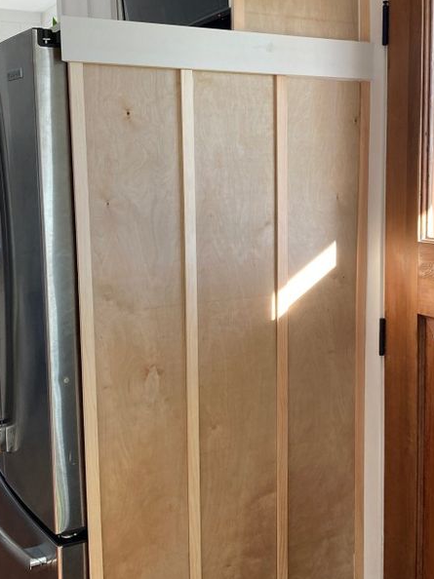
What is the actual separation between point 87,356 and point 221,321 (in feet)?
1.07

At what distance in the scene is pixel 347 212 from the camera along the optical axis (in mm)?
1899

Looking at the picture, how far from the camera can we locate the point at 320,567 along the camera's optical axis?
198 centimetres

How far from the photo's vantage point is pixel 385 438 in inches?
77.1

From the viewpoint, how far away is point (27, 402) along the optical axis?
1.73m

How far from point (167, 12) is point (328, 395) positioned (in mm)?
1111

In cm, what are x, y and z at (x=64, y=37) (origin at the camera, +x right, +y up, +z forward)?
(-30, 50, 152)

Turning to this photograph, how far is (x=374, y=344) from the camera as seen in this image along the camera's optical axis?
194 centimetres

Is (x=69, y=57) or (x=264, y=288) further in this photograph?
(x=264, y=288)

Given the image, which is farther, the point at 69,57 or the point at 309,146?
the point at 309,146

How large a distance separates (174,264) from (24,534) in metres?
0.73

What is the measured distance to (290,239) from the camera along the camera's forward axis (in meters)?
1.83

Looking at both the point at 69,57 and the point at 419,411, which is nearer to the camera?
the point at 69,57

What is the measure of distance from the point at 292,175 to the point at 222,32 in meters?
0.37

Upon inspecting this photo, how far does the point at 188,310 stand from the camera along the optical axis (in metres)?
1.72

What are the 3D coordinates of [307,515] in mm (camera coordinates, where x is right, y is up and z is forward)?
(231, -573, 1945)

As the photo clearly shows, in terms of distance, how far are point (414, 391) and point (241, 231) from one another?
0.57 meters

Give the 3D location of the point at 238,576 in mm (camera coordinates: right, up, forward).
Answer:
(53, -695, 1869)

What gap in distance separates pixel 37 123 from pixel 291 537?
1.17 meters

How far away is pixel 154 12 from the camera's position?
2.15m

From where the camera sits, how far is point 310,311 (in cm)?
188
